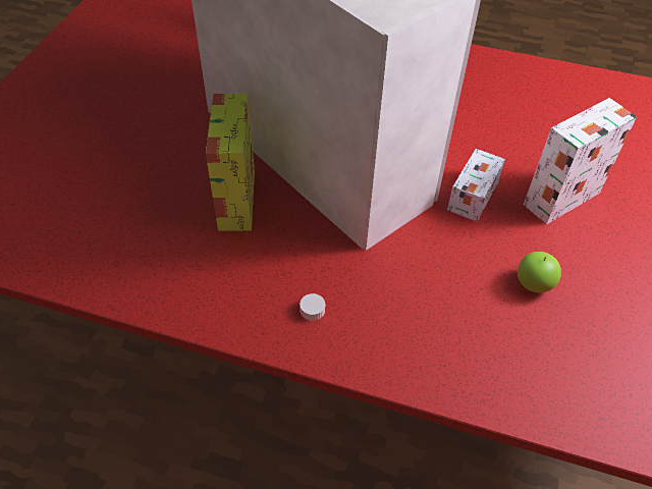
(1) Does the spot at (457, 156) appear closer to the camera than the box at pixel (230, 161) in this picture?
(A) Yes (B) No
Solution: B
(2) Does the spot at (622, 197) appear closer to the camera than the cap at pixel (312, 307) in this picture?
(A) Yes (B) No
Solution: B
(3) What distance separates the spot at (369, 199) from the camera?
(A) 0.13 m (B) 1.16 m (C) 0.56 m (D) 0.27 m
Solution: B
